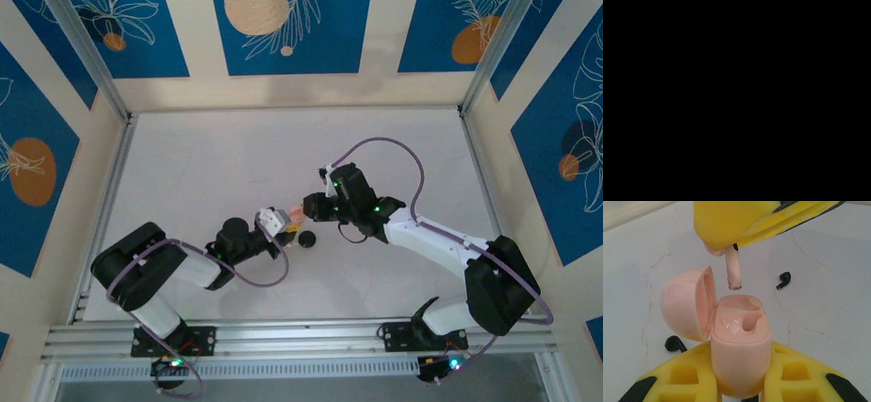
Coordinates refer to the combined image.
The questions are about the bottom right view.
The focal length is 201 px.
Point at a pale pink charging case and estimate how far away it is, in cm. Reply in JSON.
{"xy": [738, 333], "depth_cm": 6.8}
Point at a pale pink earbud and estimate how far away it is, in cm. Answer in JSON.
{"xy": [734, 271], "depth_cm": 8.4}
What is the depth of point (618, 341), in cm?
22.1
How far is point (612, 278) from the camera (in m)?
0.318
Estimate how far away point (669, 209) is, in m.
0.566
